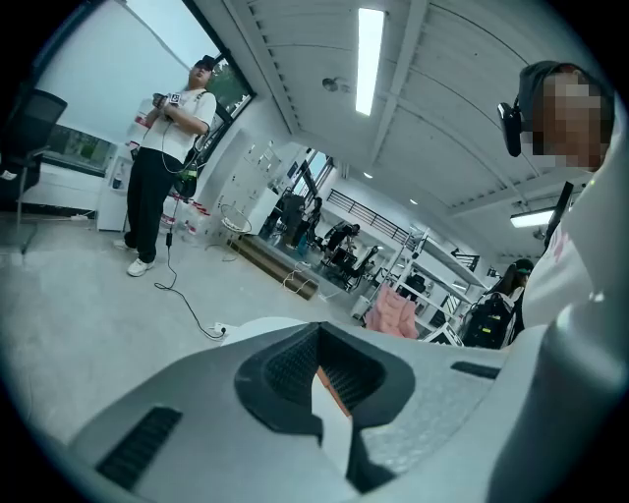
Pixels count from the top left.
- pixel (x=288, y=133) distance to camera: 2.91m
- sensor-to-pixel (x=242, y=194) distance: 2.26m
- depth of pixel (x=252, y=298): 1.61m
- pixel (x=297, y=281) depth estimate: 2.54m
- viewer distance to pixel (x=412, y=150): 1.94m
- dist pixel (x=288, y=133) to pixel (x=297, y=281): 3.31m
- pixel (x=276, y=293) range from camera: 2.04m
